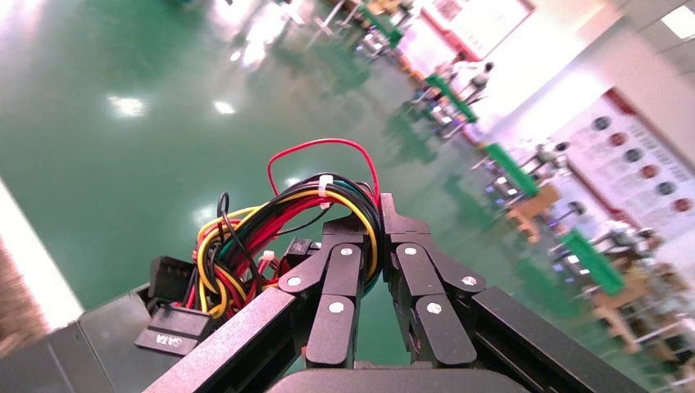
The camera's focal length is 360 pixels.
depth from camera for the surface at (172,103)
Tell me briefly. Answer: 6.4 feet from the camera.
What is the direct line distance between the surface at (134,239) and the surface at (172,103)? Tell me briefly. Answer: Close to 3.0 feet.
What depth would a depth sensor at the camera report for the surface at (440,236)? Answer in a sentence. Answer: That's 10.8 feet.
